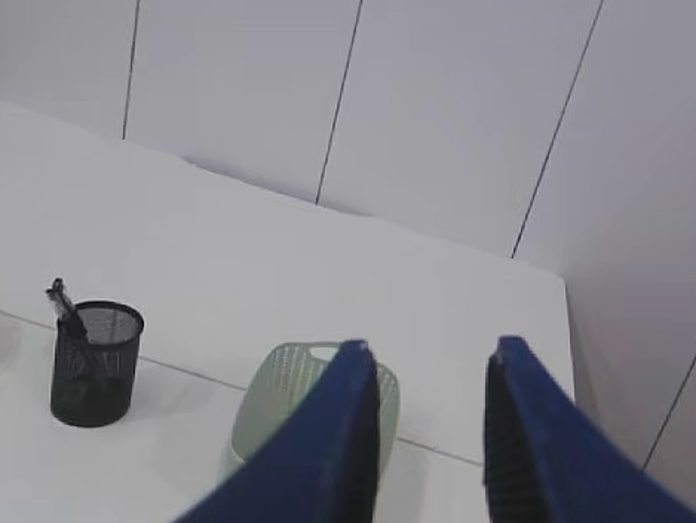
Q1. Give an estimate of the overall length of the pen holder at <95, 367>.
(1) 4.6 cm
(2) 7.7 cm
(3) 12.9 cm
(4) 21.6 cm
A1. 3

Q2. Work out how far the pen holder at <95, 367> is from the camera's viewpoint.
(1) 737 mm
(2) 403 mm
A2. 1

